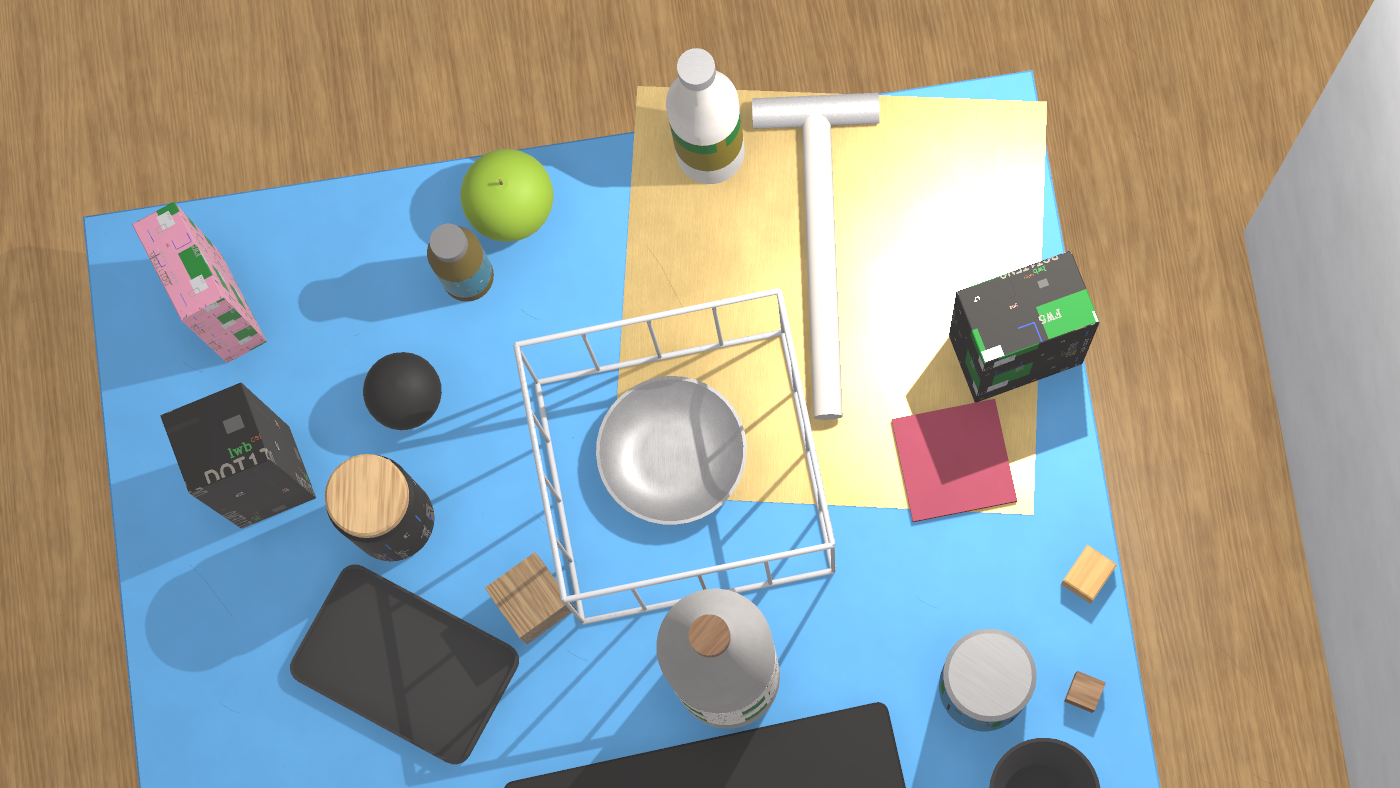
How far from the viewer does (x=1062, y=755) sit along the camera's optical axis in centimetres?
214.2

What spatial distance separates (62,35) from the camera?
3181mm

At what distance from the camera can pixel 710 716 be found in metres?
2.103

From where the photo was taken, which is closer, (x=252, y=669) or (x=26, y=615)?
(x=252, y=669)

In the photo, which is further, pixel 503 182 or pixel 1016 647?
pixel 503 182

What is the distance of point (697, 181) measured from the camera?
2.310 m

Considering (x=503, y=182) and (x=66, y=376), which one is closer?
(x=503, y=182)

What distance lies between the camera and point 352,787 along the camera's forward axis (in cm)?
222.2

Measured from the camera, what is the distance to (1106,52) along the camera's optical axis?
3.107 meters

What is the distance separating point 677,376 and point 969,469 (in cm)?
26.0

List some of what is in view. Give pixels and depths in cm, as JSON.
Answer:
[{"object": "tile", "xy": [954, 460], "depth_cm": 224.4}, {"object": "can", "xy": [987, 679], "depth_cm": 210.2}]

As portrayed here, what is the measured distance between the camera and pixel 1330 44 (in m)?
3.094

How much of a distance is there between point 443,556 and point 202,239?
336 mm

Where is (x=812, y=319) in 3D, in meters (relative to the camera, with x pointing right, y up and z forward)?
(0.096, 0.064, 2.260)

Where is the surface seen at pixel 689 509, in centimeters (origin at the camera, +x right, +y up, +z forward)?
(-0.9, -9.8, 224.0)

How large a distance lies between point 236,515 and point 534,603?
26.3 cm

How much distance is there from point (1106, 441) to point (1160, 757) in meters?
0.361

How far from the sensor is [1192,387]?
3021 mm
